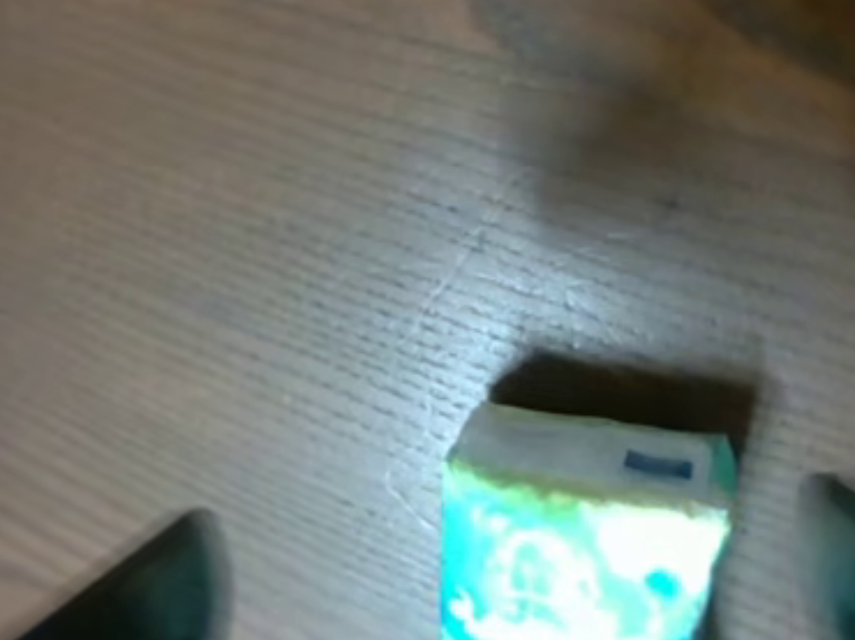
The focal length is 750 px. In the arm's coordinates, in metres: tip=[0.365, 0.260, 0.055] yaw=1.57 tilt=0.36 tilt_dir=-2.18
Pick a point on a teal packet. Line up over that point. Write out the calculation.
Teal packet: pixel (585, 497)
Spot straight below the gripper: (583, 387)
Error right in the image ≈ 0.006 m
Error up in the image ≈ -0.008 m
Image right, in the arm's axes = (cos(yaw), sin(yaw)) = (cos(1.57), sin(1.57)) = (0.001, 1.000)
Image up, in the arm's axes = (-sin(yaw), cos(yaw)) = (-1.000, 0.001)
Move = error right * image right + error up * image up = 0.006 * (0.001, 1.000) + (-0.008) * (-1.000, 0.001) = (0.008, 0.006) m
Target = tip + move = (0.365, 0.260) + (0.008, 0.006) = (0.373, 0.266) m
Length of the move = sqrt(0.008^2 + 0.006^2) = 0.010 m
Already lined up (within 0.02 m)? 0.010 < 0.02, so yes
